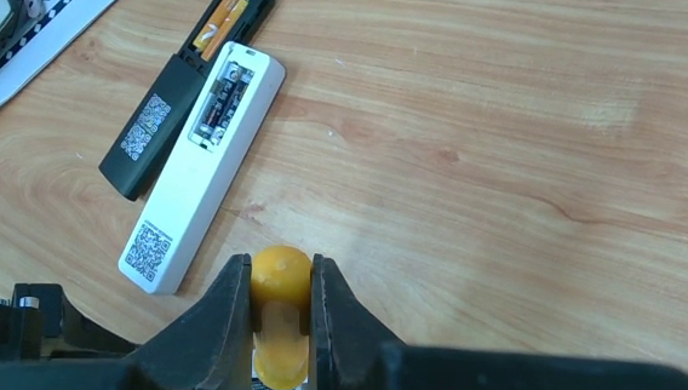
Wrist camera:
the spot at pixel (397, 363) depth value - 4 cm
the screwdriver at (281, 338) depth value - 13 cm
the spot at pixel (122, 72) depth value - 35 cm
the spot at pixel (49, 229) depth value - 35 cm
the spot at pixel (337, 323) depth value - 9 cm
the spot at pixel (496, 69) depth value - 25 cm
